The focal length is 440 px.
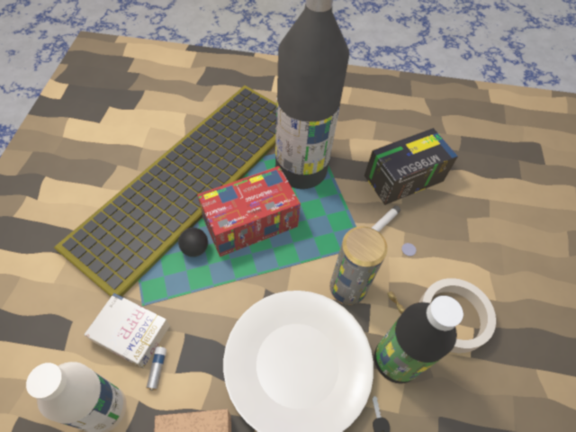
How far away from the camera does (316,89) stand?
538 mm

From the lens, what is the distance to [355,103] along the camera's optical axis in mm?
826

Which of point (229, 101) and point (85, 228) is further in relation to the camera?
point (229, 101)

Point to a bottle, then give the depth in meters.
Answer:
[309,94], 0.544 meters

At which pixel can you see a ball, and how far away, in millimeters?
(193, 242), 613 millimeters

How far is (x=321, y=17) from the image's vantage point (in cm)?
48.7

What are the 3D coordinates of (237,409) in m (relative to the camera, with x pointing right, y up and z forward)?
(-0.060, -0.230, 0.521)

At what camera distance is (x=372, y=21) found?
82.80 inches

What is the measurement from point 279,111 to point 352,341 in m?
0.323

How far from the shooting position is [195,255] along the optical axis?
24.57 inches

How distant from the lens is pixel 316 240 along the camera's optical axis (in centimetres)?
66.9

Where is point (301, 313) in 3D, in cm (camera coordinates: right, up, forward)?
(1.9, -13.3, 59.9)

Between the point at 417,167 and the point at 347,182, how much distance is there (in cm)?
11.6

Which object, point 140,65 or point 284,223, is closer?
point 284,223

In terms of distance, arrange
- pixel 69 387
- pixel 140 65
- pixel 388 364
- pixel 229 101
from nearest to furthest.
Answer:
pixel 69 387
pixel 388 364
pixel 229 101
pixel 140 65

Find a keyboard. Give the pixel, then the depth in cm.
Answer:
(171,193), 68.4 cm

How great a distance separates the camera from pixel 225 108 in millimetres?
784

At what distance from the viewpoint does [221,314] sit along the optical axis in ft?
1.980

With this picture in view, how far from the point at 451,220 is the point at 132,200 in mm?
498

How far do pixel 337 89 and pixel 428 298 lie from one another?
30.4 cm
